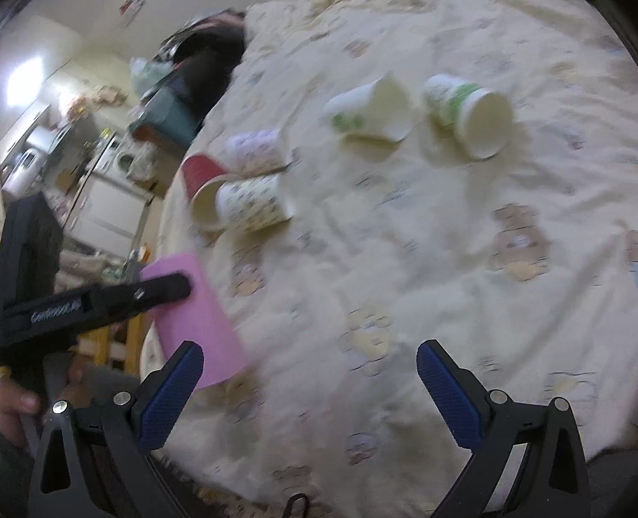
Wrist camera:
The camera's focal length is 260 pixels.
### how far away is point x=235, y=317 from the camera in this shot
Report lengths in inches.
11.0

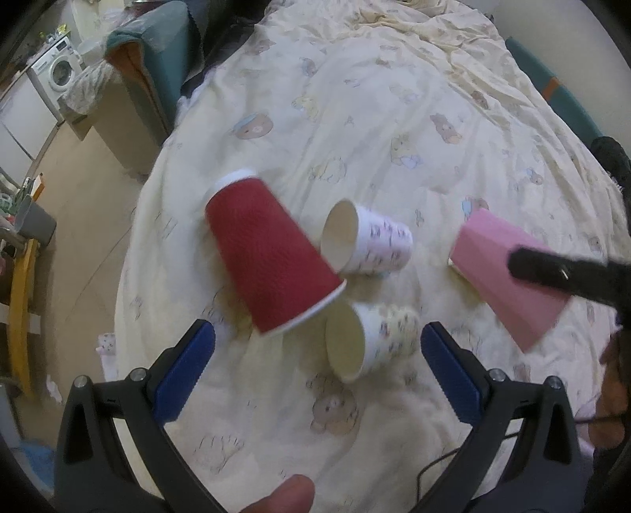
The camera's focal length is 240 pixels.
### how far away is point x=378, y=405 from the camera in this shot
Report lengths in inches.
8.3

